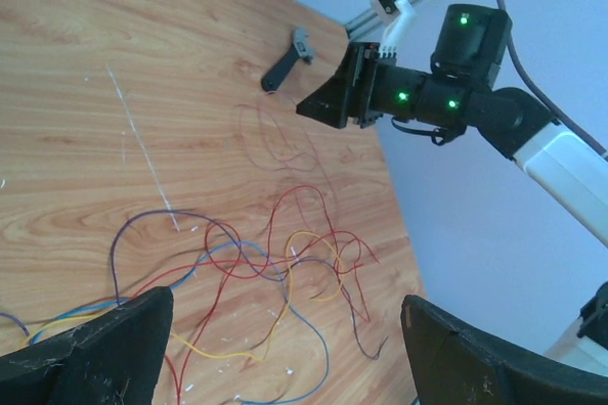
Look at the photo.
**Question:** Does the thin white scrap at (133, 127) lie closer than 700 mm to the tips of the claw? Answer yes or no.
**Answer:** Yes.

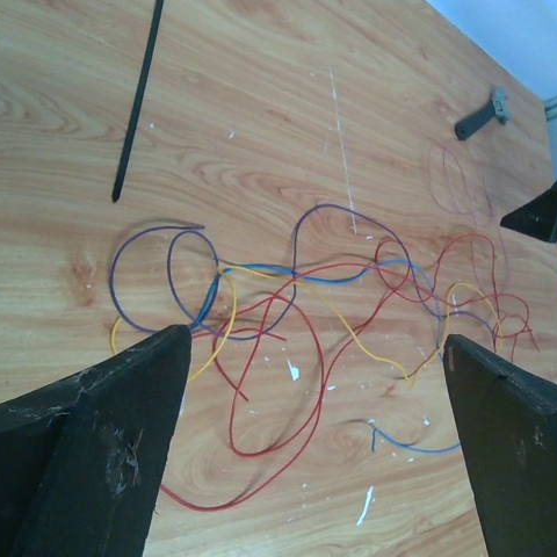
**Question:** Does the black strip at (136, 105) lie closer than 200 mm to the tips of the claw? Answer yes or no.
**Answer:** No.

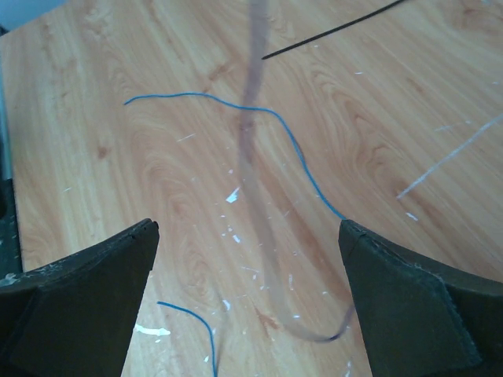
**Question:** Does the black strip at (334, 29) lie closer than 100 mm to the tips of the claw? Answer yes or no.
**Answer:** No.

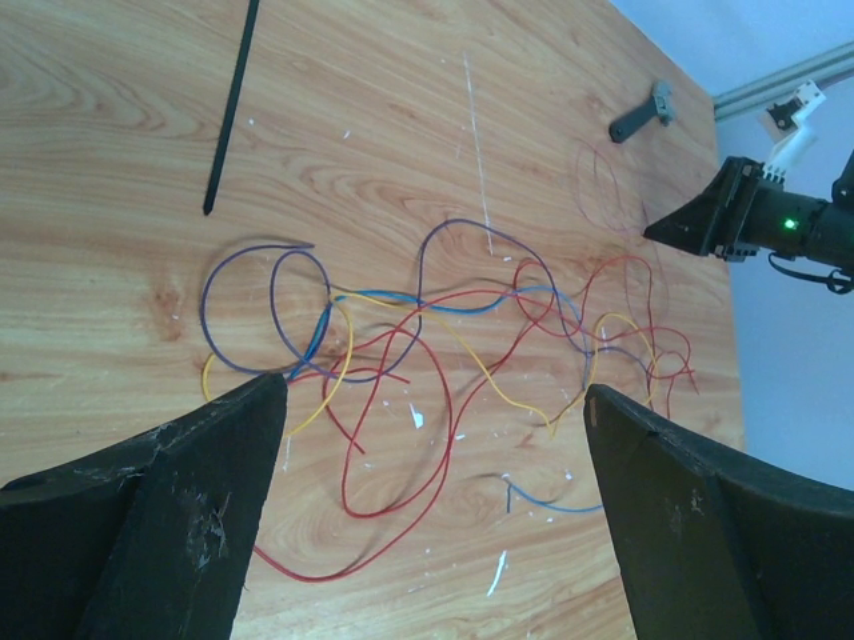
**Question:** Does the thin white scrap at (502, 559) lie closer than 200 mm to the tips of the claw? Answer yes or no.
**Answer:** No.

